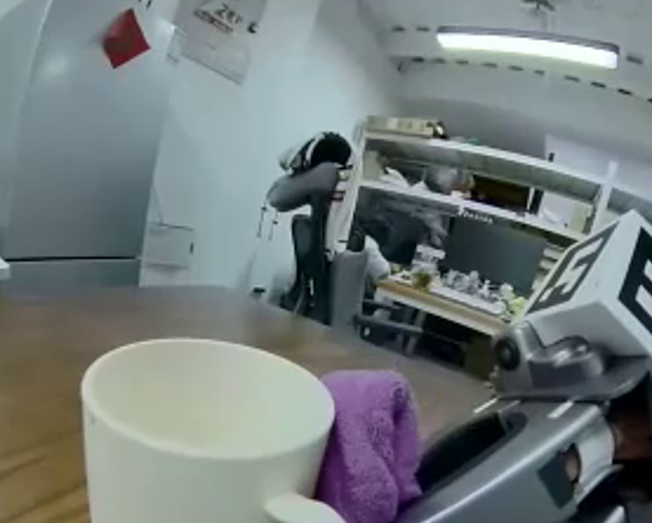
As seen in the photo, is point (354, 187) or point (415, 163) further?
point (415, 163)

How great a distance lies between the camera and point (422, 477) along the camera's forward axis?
0.511 feet

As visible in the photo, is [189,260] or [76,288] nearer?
[76,288]

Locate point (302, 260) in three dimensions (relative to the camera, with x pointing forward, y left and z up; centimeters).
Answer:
(237.5, 15.4, 1.0)

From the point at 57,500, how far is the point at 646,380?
283mm

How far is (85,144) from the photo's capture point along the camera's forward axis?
41.83 inches

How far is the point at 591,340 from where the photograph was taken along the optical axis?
0.443 feet

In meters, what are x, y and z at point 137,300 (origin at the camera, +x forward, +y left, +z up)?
(0.519, 0.293, -0.048)

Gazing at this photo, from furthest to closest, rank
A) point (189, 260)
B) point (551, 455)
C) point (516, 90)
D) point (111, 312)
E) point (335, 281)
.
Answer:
point (516, 90)
point (189, 260)
point (335, 281)
point (111, 312)
point (551, 455)

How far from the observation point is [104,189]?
3.810ft

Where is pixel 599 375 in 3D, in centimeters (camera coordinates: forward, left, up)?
(12.3, -11.6, -4.0)

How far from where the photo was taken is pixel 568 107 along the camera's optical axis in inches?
122.08

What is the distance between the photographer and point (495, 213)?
2.70m

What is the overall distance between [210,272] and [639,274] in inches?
86.86

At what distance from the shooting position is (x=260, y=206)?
240.8 centimetres

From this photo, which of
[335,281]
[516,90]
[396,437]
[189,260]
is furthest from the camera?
[516,90]

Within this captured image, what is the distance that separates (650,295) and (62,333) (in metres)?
0.48

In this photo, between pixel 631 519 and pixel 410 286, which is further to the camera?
pixel 410 286

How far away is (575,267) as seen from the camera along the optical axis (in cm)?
16.8

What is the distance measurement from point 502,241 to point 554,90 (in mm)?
2009

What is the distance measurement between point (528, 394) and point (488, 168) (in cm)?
332.2

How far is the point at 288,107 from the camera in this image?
94.90 inches

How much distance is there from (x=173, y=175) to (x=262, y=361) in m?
1.91
